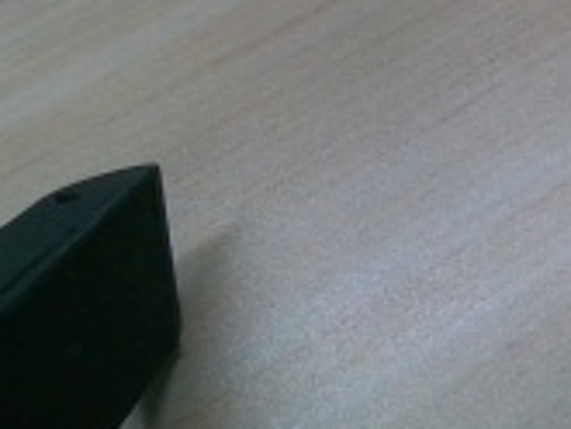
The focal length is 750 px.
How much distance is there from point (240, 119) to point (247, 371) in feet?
0.15

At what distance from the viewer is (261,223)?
4.85 inches

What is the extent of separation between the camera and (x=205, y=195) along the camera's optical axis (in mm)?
119

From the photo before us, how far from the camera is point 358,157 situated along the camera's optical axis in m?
0.12

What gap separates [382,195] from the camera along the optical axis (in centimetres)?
12.1

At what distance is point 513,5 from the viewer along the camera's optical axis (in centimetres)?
12.8

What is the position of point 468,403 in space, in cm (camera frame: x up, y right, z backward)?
(-2.7, 2.6, -10.7)

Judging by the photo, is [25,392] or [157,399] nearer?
[25,392]

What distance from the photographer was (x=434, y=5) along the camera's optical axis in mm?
132

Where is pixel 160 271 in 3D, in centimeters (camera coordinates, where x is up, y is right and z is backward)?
(-0.6, -1.4, -9.4)

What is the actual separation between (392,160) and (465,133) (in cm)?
1.3

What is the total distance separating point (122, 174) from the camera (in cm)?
9.3

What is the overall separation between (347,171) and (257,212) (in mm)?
16

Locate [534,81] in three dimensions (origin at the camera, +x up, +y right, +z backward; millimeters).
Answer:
(23, 42, -122)

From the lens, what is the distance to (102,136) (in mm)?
127

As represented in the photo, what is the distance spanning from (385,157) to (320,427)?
0.04m

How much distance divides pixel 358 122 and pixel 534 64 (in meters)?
0.03

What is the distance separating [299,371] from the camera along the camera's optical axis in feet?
0.38

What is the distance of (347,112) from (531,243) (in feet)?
0.13

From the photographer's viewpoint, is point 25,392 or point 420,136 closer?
point 25,392
